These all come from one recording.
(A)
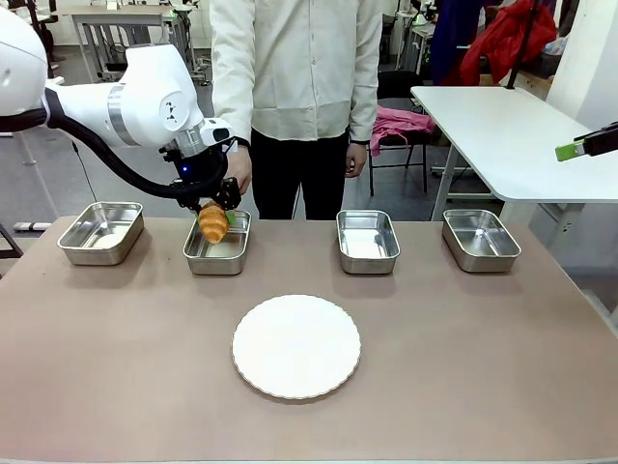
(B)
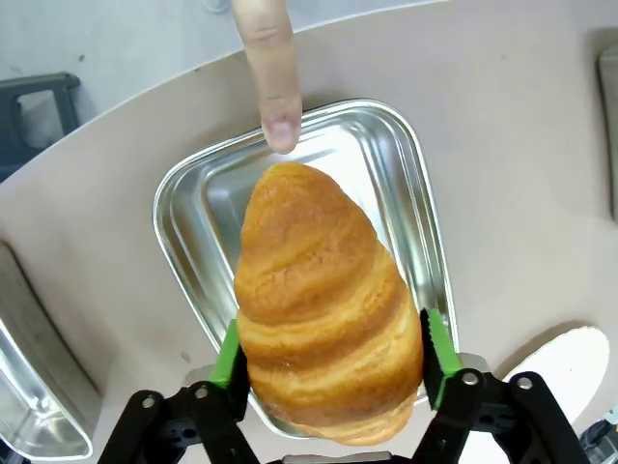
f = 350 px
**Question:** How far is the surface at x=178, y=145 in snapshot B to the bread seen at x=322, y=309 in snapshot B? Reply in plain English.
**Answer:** The bread seen at x=322, y=309 in snapshot B lies at a distance from the surface at x=178, y=145 in snapshot B of about 14.3 centimetres.

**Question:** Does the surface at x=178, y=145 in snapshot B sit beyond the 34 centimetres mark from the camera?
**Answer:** no

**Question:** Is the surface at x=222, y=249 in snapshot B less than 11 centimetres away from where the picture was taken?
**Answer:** no

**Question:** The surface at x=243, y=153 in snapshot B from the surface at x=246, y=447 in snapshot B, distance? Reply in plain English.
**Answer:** Going straight from the surface at x=243, y=153 in snapshot B to the surface at x=246, y=447 in snapshot B covers 14.9 centimetres.

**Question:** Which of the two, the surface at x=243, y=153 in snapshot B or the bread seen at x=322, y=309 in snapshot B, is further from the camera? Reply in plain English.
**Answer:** Of the pair the surface at x=243, y=153 in snapshot B and the bread seen at x=322, y=309 in snapshot B, the one farther out is the surface at x=243, y=153 in snapshot B.

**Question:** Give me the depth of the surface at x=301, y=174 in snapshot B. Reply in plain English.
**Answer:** The camera sees the surface at x=301, y=174 in snapshot B at a depth of 10.6 centimetres.

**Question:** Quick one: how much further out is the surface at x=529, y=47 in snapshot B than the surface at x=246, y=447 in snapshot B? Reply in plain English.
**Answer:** Depth-wise, the surface at x=529, y=47 in snapshot B exceeds the surface at x=246, y=447 in snapshot B by 11.5 centimetres.

